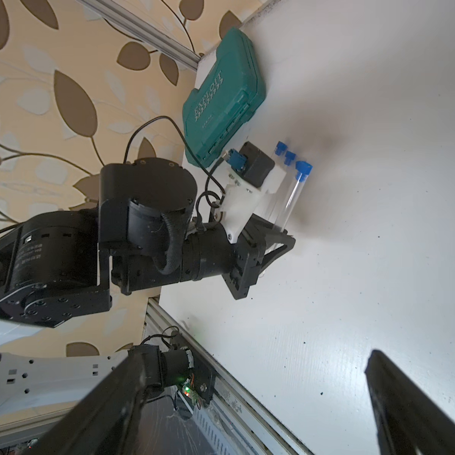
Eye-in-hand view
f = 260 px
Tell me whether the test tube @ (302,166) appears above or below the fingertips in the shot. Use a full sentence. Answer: The test tube @ (302,166) appears above the fingertips in the shot.
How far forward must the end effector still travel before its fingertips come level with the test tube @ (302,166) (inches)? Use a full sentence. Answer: Along the tool axis, the test tube @ (302,166) sits beyond the tool tip by 12.7 in.
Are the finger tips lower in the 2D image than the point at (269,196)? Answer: Yes.
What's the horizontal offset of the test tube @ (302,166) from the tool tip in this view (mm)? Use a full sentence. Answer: Measured left/right from the fingertips, the test tube @ (302,166) sits 78 mm to the right.
